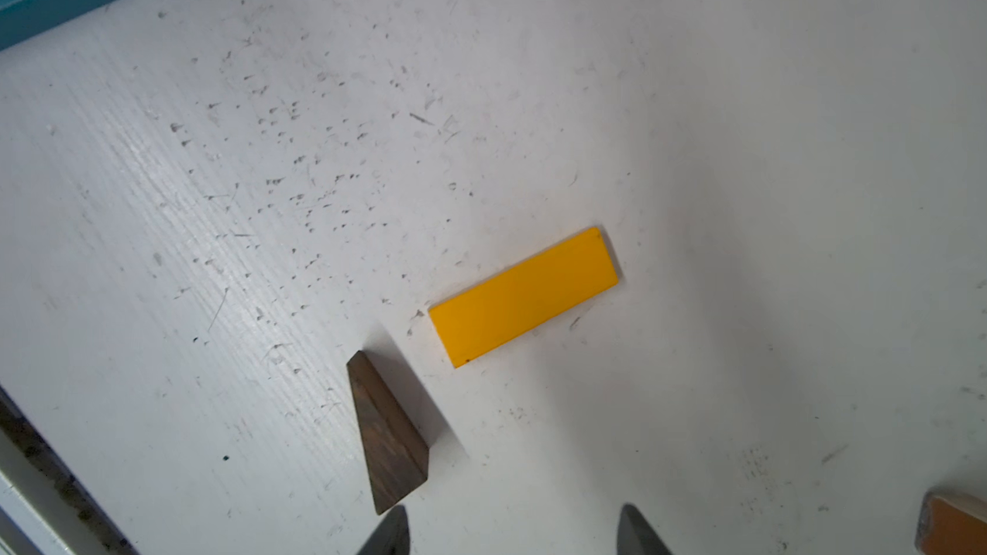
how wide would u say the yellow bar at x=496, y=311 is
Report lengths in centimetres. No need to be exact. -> 3cm
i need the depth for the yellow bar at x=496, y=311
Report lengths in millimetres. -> 186mm
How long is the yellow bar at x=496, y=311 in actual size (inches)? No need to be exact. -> 4in
